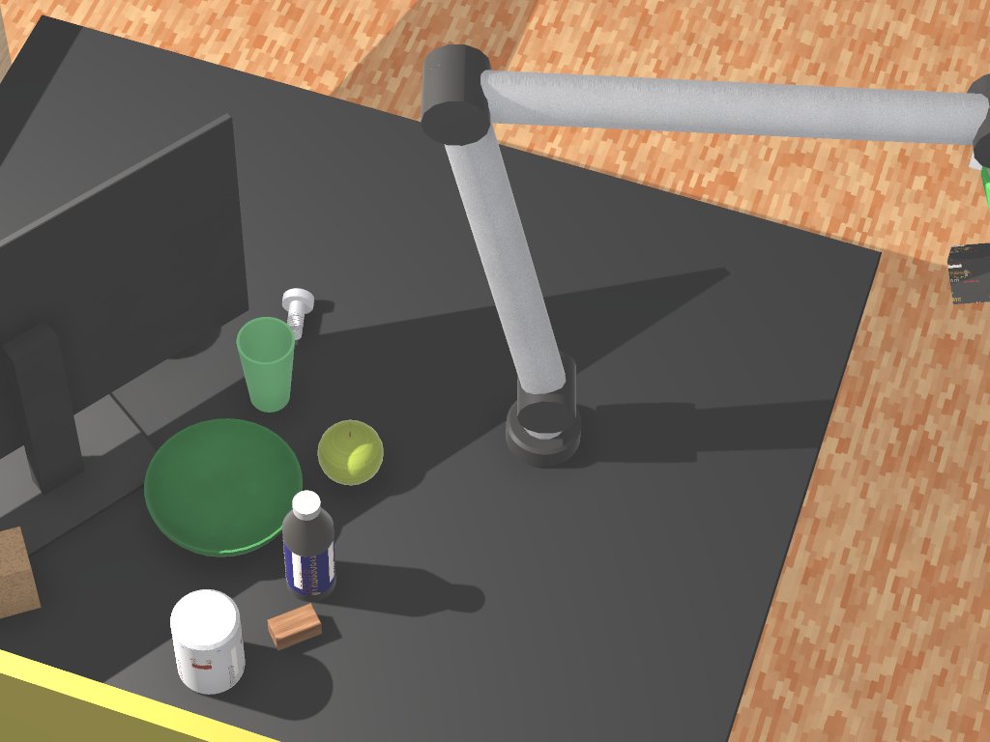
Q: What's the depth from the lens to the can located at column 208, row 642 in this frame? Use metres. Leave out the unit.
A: 2.61
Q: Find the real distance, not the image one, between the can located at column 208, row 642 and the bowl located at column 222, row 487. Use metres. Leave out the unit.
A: 0.28
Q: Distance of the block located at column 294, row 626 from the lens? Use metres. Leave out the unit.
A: 2.71
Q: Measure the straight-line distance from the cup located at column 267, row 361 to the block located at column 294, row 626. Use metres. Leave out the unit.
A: 0.35
